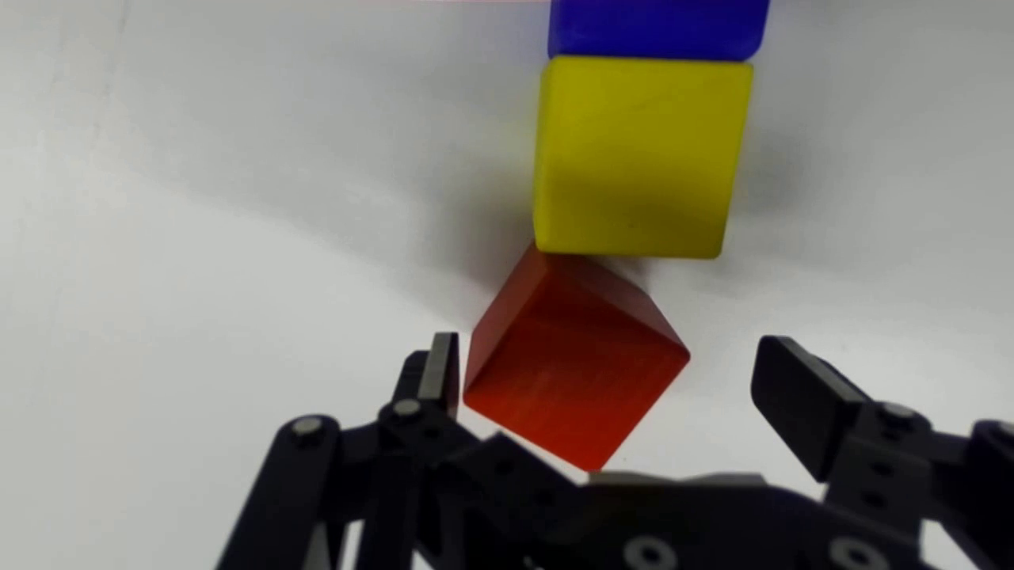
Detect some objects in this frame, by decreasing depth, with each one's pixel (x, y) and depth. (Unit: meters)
1. red cube: [569, 355]; 0.155 m
2. yellow cube: [634, 157]; 0.138 m
3. blue cube: [728, 30]; 0.128 m

